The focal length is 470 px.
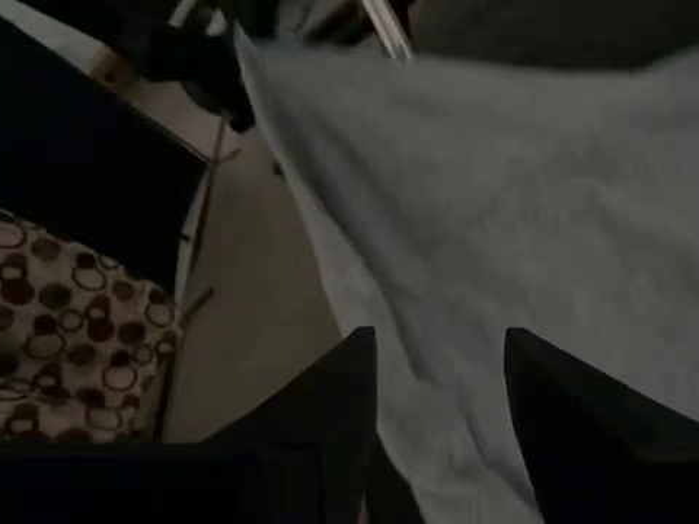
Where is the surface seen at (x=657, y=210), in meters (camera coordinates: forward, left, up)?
(0.242, -0.169, 0.029)

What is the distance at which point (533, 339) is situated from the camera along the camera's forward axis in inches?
3.68

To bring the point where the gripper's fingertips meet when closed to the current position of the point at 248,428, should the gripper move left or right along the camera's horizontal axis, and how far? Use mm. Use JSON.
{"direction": "left", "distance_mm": 35}

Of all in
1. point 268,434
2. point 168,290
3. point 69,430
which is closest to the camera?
point 268,434

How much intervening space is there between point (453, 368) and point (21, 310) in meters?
1.993

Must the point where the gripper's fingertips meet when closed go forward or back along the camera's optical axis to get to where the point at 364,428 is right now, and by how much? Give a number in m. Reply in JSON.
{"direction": "back", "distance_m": 0.021}

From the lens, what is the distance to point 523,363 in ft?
0.292

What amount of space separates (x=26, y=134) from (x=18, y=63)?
0.332 metres

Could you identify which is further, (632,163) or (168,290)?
(168,290)

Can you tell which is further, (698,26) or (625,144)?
(625,144)

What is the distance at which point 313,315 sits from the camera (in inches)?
64.85

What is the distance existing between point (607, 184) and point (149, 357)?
84.67 inches

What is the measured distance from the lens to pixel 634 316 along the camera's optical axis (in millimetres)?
227

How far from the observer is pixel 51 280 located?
1.912 m

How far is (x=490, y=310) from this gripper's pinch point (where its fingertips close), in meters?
0.183

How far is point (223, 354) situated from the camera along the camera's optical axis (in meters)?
1.917

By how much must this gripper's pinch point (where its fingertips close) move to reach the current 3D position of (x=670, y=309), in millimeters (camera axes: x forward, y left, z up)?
(110, -137, -4)

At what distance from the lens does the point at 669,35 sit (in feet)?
0.740

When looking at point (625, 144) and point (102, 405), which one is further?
point (102, 405)

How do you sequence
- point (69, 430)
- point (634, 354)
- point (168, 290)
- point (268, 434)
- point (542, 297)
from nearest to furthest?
point (268, 434) → point (634, 354) → point (542, 297) → point (69, 430) → point (168, 290)

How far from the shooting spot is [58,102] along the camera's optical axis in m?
2.227

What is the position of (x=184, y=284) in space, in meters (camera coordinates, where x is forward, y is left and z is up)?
(2.414, 0.804, -0.111)

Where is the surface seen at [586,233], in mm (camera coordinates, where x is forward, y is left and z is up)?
(264, -139, 17)

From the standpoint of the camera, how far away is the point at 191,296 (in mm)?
2310

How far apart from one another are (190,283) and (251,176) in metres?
0.606

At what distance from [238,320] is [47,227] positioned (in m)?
0.849

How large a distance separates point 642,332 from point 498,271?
0.089 meters
